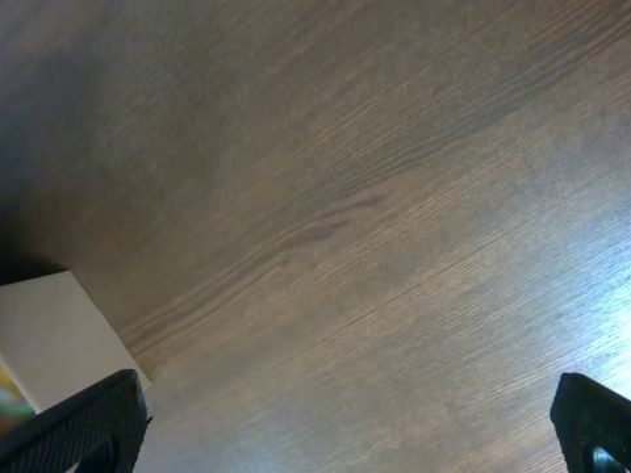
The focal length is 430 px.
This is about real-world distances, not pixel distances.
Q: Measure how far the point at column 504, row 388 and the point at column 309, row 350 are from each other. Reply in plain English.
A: The straight-line distance between the point at column 504, row 388 and the point at column 309, row 350 is 16.4 cm.
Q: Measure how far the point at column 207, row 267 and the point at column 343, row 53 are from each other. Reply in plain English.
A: The straight-line distance between the point at column 207, row 267 and the point at column 343, row 53 is 21.5 cm.
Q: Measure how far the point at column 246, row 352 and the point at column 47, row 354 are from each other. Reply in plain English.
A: The straight-line distance between the point at column 246, row 352 and the point at column 47, row 354 is 15.3 cm.
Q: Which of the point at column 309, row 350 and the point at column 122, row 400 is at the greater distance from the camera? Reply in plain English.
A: Between the point at column 309, row 350 and the point at column 122, row 400, the object deeper in the scene is the point at column 309, row 350.
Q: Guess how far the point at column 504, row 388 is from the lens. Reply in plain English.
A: Relative to the camera, the point at column 504, row 388 sits at a depth of 33.4 cm.
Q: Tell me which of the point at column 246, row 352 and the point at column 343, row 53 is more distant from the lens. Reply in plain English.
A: Depth comparison of the point at column 246, row 352 and the point at column 343, row 53: the farther is the point at column 246, row 352.
